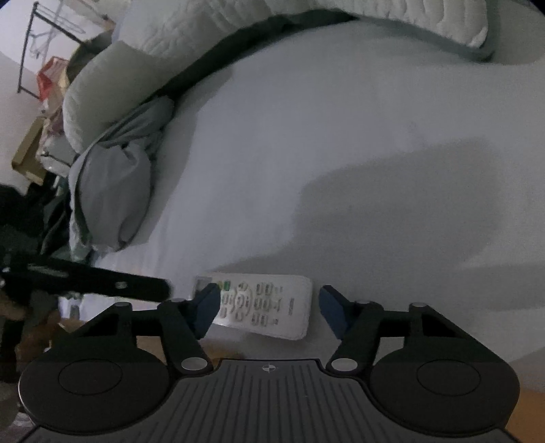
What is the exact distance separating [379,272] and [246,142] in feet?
0.69

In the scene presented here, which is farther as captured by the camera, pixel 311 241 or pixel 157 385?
pixel 311 241

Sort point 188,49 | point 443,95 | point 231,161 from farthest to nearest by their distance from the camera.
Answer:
point 188,49, point 231,161, point 443,95

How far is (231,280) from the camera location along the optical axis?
0.22m

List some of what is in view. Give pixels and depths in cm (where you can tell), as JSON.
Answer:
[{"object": "rack", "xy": [24, 52]}, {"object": "white quilted duvet", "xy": [170, 44], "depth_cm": 32.8}, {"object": "pale sheet", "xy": [341, 153], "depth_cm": 21.1}, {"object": "bunched grey pillow", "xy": [112, 184], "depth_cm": 34.9}]

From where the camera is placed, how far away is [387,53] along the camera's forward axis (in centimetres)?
21.4

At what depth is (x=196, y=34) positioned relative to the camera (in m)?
0.31

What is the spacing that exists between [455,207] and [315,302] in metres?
0.12

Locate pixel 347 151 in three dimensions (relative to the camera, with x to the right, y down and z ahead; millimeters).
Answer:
(67, -67, 208)

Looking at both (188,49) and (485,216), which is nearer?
(485,216)

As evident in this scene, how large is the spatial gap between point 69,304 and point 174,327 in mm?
773

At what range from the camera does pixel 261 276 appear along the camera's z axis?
0.20 m

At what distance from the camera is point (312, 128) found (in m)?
0.24

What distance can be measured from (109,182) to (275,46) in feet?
1.14

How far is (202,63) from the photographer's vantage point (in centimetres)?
39.1

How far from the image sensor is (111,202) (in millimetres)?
354

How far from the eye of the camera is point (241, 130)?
1.009 feet

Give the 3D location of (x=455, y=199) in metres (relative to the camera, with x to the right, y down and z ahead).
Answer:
(0.128, -0.020, 0.143)
